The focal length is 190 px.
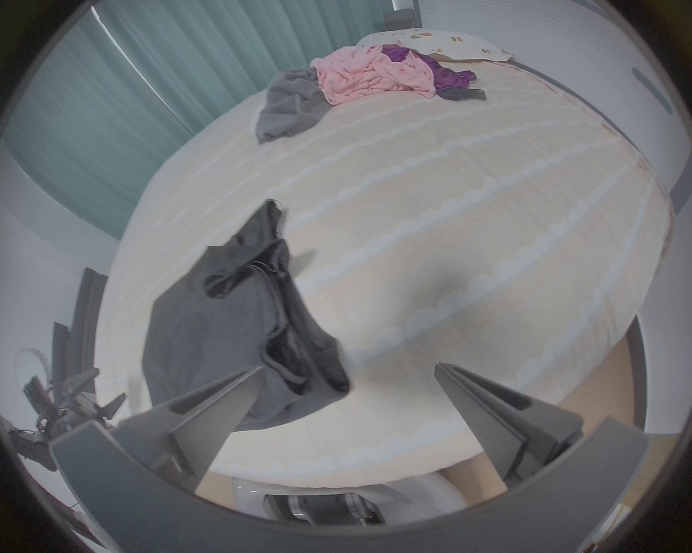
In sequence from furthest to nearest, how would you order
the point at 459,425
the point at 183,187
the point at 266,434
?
1. the point at 183,187
2. the point at 266,434
3. the point at 459,425

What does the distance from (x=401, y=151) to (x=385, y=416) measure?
0.906 ft

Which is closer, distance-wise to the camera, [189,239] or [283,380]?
[283,380]

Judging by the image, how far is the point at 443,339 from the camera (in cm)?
12.5

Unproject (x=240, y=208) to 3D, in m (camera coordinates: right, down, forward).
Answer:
(-0.157, -0.102, 0.246)

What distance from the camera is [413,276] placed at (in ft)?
0.483

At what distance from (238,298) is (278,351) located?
6.6cm

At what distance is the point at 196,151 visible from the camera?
52.5cm

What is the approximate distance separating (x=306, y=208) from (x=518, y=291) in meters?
0.225

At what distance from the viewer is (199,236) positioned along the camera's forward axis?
25.7 centimetres

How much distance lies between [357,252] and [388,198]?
0.068 metres

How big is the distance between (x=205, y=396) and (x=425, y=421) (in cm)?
13.6

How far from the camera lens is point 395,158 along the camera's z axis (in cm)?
20.0

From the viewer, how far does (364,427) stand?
11.7cm

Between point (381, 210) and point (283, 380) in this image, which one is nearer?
point (283, 380)

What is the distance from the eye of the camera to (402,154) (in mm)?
200

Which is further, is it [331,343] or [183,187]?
[183,187]

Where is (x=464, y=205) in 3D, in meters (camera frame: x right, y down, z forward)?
(0.114, -0.069, 0.156)

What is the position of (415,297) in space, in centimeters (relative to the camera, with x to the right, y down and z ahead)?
(5.5, 1.6, 14.1)

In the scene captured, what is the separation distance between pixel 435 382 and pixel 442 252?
10.3 cm

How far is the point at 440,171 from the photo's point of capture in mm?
177

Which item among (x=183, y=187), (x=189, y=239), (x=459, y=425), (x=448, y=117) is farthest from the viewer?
(x=183, y=187)

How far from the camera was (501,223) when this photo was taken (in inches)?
5.50
